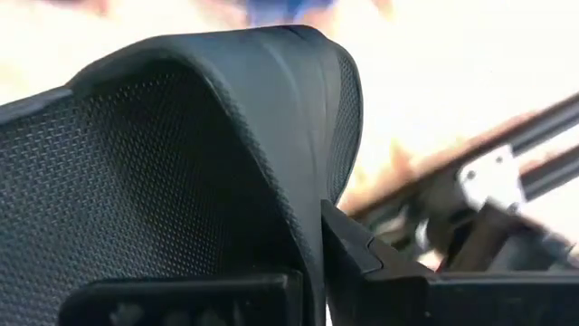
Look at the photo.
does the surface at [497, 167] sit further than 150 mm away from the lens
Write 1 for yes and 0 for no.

1

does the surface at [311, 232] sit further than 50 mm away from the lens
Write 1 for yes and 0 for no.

1

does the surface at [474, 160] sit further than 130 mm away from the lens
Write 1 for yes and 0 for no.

1

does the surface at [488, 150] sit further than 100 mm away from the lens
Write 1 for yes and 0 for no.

1

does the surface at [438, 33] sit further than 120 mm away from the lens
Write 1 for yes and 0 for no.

1

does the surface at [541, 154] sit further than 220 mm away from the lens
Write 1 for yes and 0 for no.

1

